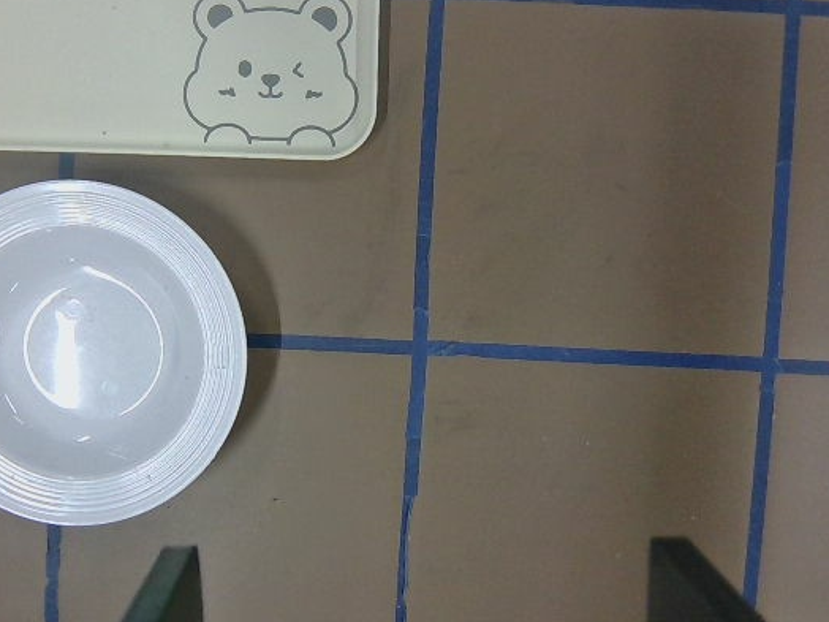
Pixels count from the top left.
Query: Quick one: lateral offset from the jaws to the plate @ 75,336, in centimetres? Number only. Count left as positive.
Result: +20.9
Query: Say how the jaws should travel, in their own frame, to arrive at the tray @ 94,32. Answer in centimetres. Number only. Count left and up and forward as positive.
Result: (+19.5, +19.4, +35.4)
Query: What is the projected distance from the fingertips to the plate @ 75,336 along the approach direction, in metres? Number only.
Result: 0.338
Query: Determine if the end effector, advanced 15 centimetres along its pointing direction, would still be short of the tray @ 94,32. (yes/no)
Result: Yes
